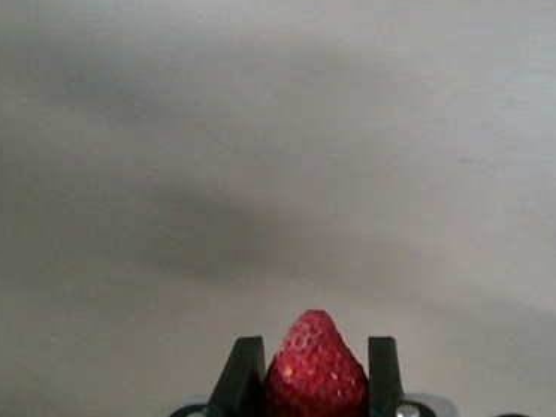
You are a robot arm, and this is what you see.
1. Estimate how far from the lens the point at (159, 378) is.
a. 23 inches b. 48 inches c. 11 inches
c
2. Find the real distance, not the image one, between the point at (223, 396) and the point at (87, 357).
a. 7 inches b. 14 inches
a
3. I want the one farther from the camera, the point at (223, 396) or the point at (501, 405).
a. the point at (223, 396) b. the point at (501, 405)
b
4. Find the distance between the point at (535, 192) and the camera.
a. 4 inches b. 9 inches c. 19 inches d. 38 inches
b
